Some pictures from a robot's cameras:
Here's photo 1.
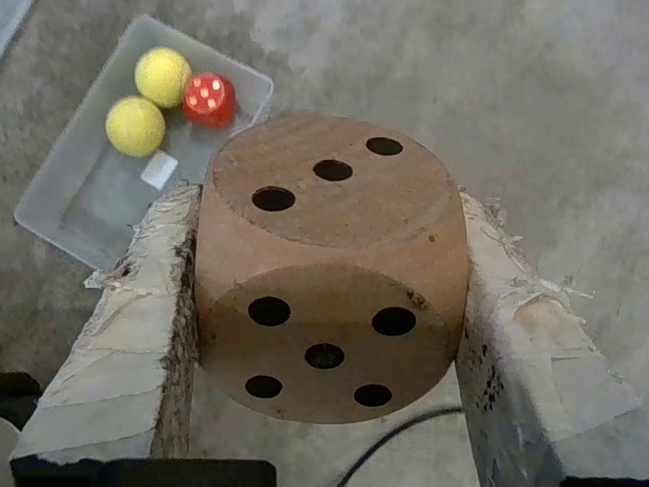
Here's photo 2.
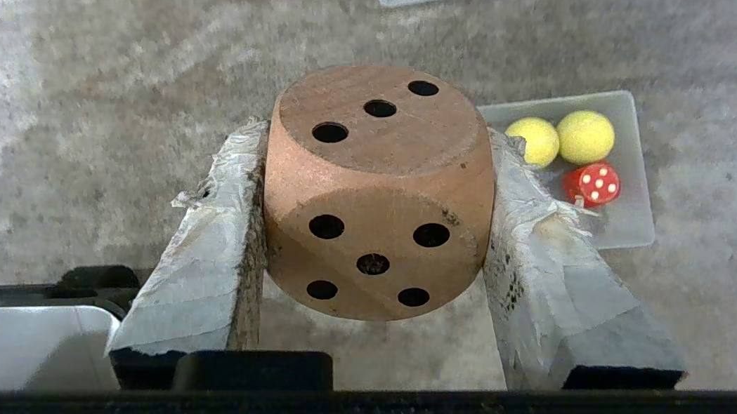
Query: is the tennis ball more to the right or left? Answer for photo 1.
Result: Left.
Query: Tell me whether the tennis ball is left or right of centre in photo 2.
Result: Right.
